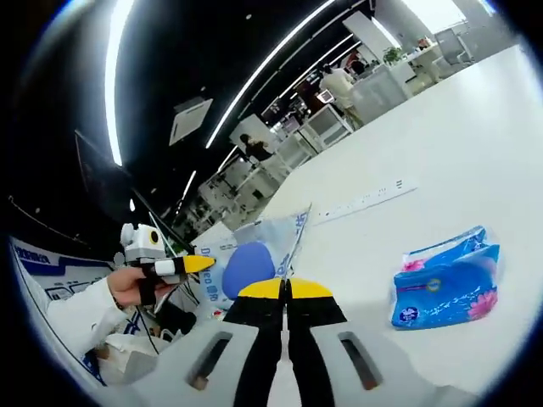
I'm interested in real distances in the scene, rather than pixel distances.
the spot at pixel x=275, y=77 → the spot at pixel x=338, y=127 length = 4.08 m.
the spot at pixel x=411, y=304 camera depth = 0.13 m.
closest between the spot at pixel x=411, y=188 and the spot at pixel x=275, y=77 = The spot at pixel x=411, y=188.
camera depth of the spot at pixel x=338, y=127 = 2.21 m.
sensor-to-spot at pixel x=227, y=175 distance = 5.25 m.
